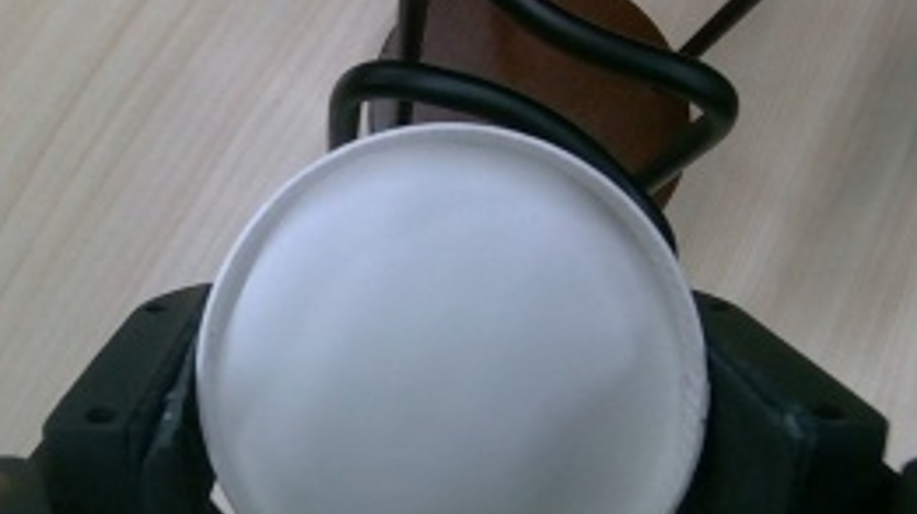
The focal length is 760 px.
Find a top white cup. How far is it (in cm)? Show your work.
Position in the image: (453, 372)
Edges: (203, 426), (697, 328)
Size in pixels = sqrt((697 - 203)^2 + (426 - 328)^2) = 504 px
Physical size: about 5.4 cm
Depth = focal length * physical size / size in pixels = 760 * 5.4 / 504 = 8.1 cm
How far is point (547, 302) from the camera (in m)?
0.082
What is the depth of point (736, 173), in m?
0.259
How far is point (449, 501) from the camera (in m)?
0.081
